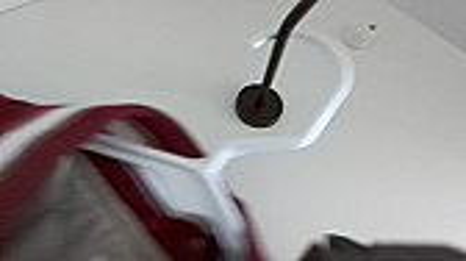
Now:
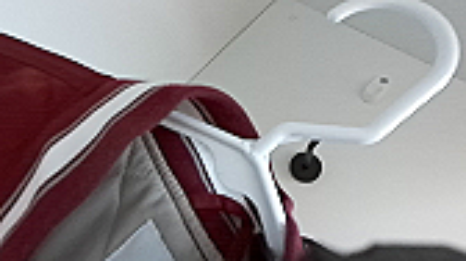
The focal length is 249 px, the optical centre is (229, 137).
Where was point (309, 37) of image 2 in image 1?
out of view
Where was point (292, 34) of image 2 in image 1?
out of view
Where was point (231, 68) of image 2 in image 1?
out of view
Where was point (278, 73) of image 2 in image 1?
out of view
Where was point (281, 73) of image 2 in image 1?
out of view
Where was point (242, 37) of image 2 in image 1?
out of view
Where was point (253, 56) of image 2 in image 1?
out of view
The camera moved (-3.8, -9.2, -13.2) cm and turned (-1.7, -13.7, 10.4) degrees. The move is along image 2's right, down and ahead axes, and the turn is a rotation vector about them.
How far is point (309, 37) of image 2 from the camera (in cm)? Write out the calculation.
In image 1: out of view, so can't triangulate
Depth by eye: about 44.1 cm
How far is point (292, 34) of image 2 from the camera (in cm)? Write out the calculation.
In image 1: out of view, so can't triangulate
Depth by eye: about 45.1 cm
